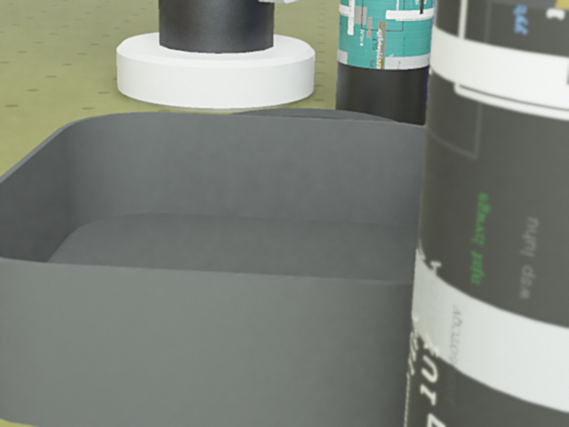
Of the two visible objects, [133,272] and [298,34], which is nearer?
[133,272]

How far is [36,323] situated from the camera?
28.5 centimetres

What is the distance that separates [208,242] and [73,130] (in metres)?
0.075

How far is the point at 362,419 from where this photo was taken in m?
0.287

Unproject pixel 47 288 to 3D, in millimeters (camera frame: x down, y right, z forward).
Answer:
(21, -66, 281)

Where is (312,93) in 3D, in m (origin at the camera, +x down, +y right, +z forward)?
(-0.088, 0.021, 0.751)

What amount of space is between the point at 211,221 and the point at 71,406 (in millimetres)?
180

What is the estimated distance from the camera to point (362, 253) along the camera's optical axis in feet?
1.408

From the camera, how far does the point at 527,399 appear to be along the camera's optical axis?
20.3cm

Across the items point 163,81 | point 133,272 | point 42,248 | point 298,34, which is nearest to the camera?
point 133,272

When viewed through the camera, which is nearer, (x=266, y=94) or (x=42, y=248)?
(x=42, y=248)

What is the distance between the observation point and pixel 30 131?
624mm

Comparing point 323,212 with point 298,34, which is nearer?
point 323,212

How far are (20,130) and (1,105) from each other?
7.3cm

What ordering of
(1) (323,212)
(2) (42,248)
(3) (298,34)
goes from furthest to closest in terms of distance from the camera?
(3) (298,34) → (1) (323,212) → (2) (42,248)

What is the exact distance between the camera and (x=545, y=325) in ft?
0.646

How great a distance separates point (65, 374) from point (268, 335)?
60 millimetres

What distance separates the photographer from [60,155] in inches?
16.65

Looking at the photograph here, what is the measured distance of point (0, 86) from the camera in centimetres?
74.6

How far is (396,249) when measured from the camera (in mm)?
435

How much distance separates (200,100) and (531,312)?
501 millimetres

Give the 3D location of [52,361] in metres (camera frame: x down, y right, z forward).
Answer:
(0.042, -0.066, 0.289)

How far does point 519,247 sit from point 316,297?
0.089m
